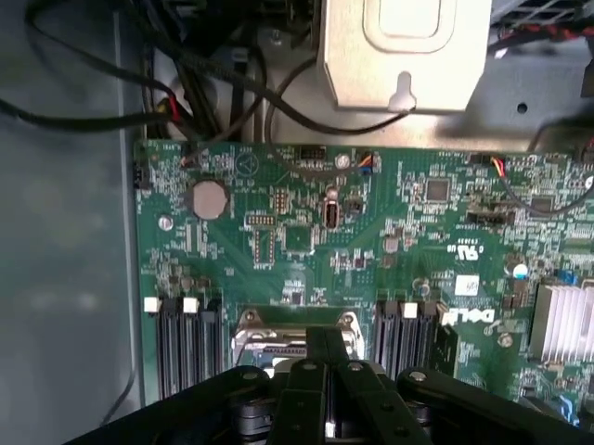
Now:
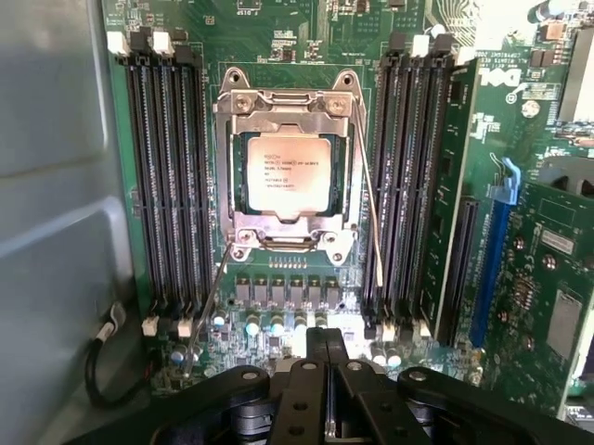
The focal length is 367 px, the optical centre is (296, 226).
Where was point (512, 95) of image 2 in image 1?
[489, 329]
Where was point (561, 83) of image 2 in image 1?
[529, 320]
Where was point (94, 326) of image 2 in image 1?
out of view
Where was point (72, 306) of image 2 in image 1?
out of view
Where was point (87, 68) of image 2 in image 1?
[123, 319]
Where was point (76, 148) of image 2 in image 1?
[111, 399]
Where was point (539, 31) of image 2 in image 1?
[508, 282]
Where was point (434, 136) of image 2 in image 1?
[424, 365]
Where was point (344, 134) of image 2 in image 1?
hidden
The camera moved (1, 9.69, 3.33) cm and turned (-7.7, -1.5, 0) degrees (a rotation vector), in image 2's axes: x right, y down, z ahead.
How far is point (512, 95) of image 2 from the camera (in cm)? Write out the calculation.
In image 1: (489, 329)
Lens distortion: small
Without the rotation = (489, 329) rotated by (7.7, 1.5, 0) degrees = (496, 278)
Shift in y = 278 - 95 = 183 px
Pixels from centre = 278 - 226 = 52 px
Depth = (focal length × move down - pixels from centre × move ahead) / shift = (367 × 9.69 - 52 × 3.33) / 183 = (3556.23 - 173.16) / 183 = 3383.07 / 183 = 18.5 cm
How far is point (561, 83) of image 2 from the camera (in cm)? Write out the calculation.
In image 1: (529, 320)
Lens distortion: small
Without the rotation = (529, 320) rotated by (7.7, 1.5, 0) degrees = (537, 270)
Shift in y = 270 - 83 = 187 px
Pixels from centre = 270 - 226 = 44 px
Depth = (focal length × move down - pixels from centre × move ahead) / shift = (367 × 9.69 - 44 × 3.33) / 187 = (3556.23 - 146.52) / 187 = 3409.71 / 187 = 18.2 cm
